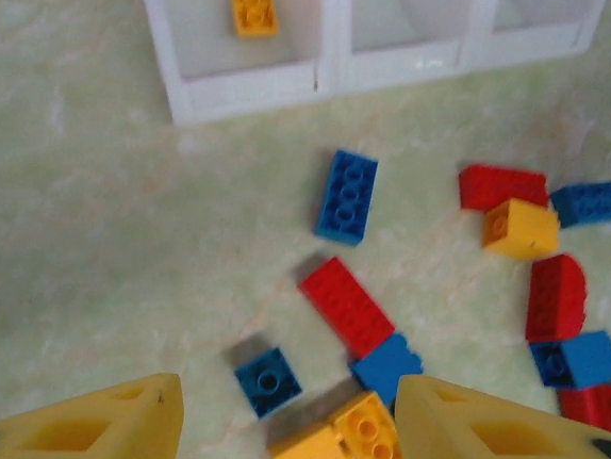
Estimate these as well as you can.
1. Rejecting the object shown higher in the frame, which of the long red brick seen at (x=347, y=306) or the long blue brick seen at (x=347, y=196) would be chosen?
the long red brick
2. If a loop walks image rows from top to bottom, which of the long red brick seen at (x=347, y=306) or the long blue brick seen at (x=347, y=196) does it hit last?
the long red brick
